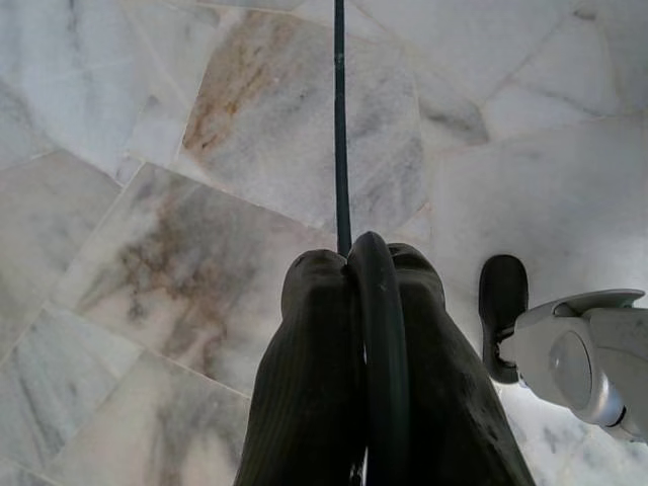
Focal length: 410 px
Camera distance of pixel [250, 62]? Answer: Roughly 696mm.
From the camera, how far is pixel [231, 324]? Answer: It's 700mm away.
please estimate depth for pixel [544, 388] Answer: About 388mm.
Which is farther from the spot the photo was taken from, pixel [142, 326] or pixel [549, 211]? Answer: Pixel [142, 326] lies farther out.
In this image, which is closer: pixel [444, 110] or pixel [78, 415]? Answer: Pixel [444, 110] is closer to the camera.
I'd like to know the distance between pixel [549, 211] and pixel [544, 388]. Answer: Just about 325mm.
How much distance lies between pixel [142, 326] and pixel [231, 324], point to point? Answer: roughly 167mm
